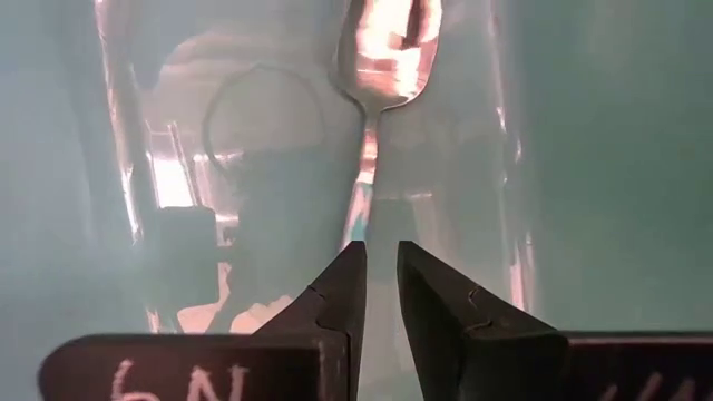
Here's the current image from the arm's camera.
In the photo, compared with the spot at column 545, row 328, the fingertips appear higher.
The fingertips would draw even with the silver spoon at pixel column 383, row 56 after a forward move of 0.054 m.
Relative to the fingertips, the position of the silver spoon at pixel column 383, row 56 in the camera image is higher.
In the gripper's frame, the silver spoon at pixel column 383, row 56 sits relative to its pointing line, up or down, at 0.058 m up.
